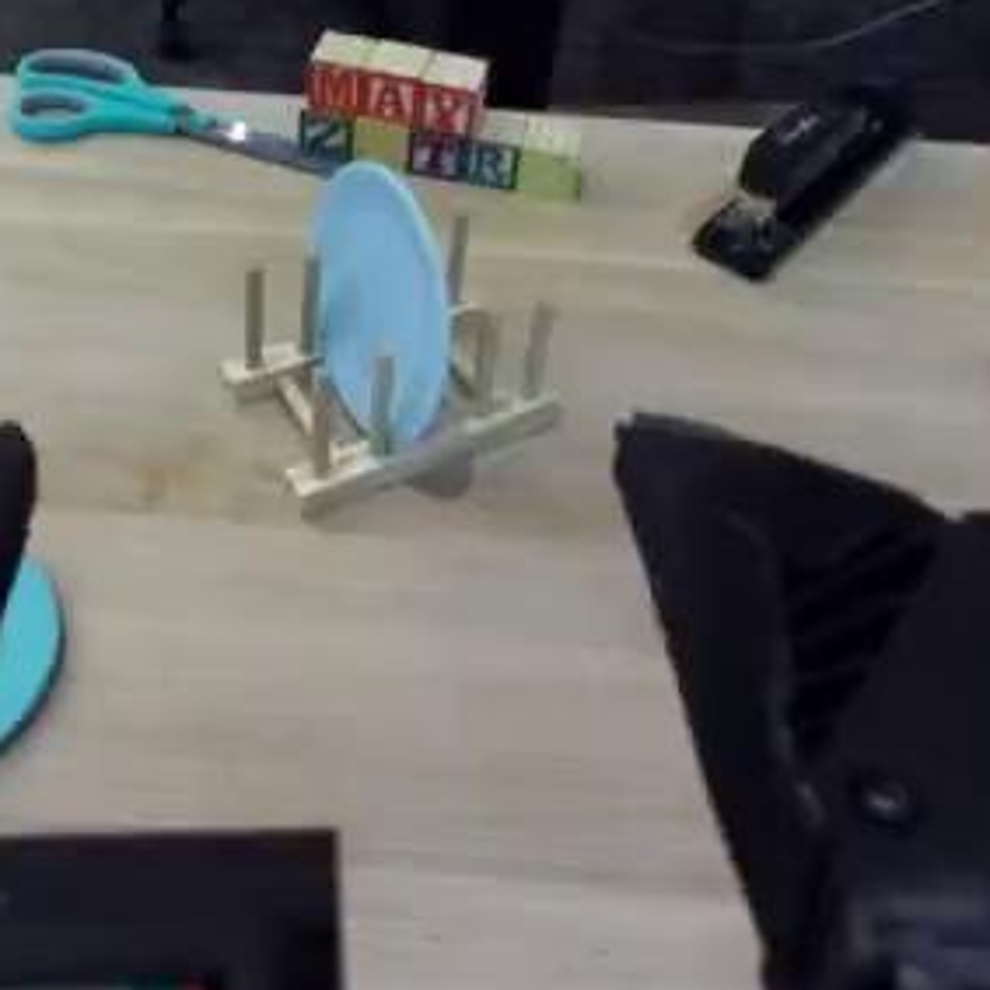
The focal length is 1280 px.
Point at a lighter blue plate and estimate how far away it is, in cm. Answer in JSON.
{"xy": [26, 655], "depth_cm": 46.4}
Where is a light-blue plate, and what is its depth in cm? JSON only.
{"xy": [383, 288], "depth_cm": 50.6}
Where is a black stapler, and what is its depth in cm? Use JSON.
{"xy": [827, 145], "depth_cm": 63.6}
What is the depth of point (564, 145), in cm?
66.8
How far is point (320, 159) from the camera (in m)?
0.691
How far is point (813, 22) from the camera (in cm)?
255.4
